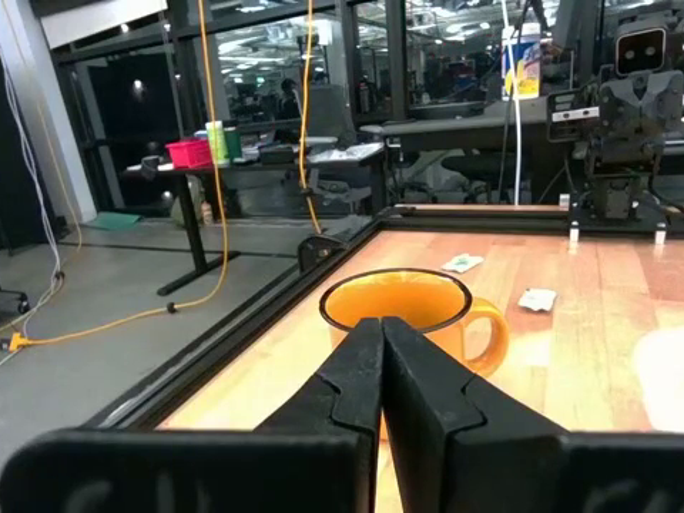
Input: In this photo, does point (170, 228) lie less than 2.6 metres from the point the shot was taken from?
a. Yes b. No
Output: b
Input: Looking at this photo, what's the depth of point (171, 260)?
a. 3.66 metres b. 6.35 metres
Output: a
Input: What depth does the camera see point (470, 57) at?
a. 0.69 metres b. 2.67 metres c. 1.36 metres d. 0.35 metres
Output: c
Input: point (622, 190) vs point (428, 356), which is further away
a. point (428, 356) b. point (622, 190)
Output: b
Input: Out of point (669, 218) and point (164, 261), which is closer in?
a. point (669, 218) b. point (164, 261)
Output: a
